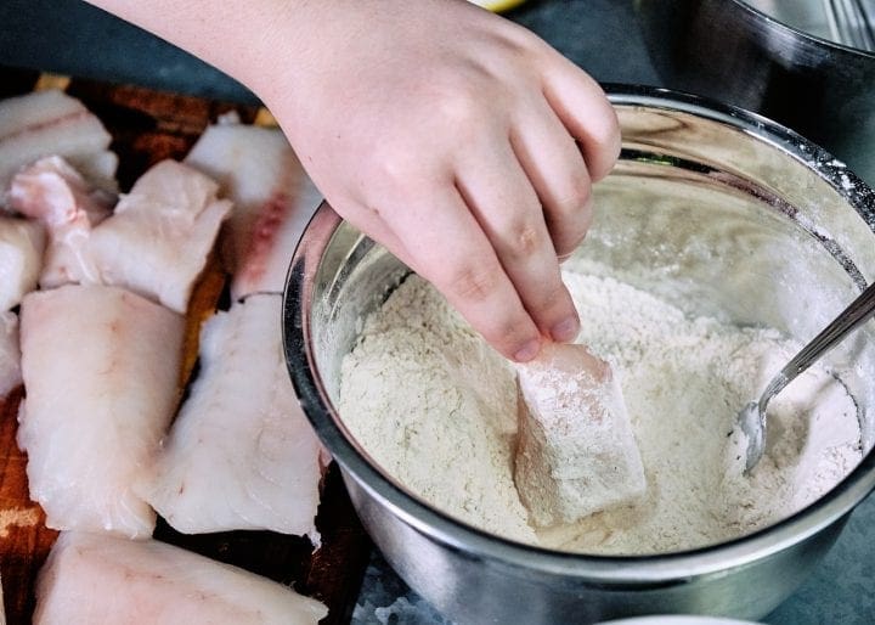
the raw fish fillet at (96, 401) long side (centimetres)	9.5
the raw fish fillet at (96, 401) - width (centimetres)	5.9
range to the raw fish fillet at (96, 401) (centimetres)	62.1
